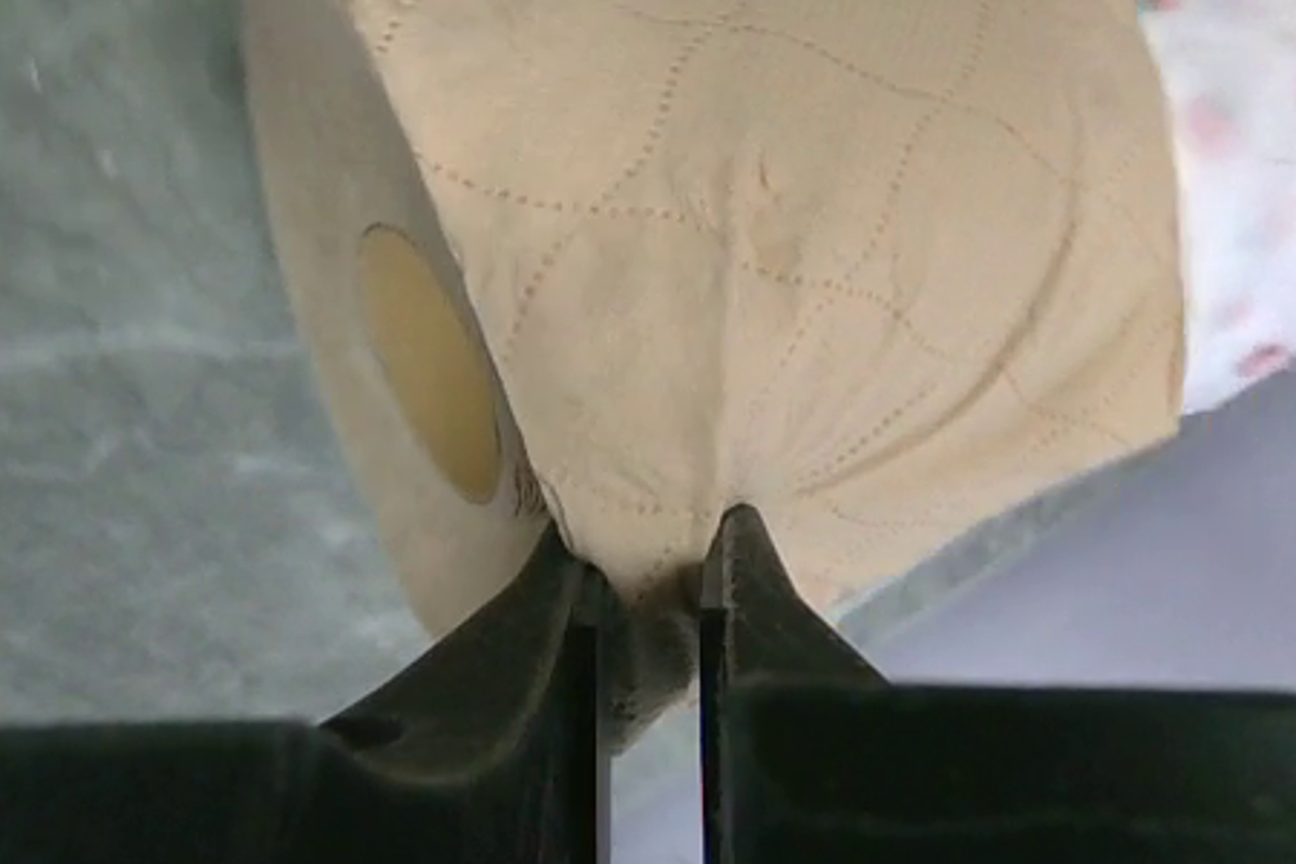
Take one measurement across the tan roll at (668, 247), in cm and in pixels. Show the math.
Actual size ≈ 14.7 cm
Endpoints: (295, 307), (1171, 168)
Size in the image = √((1171 − 295)² + (307 − 168)²) = 887 px
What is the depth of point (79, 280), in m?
0.203
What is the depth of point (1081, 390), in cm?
15.4
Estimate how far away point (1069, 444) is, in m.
0.157
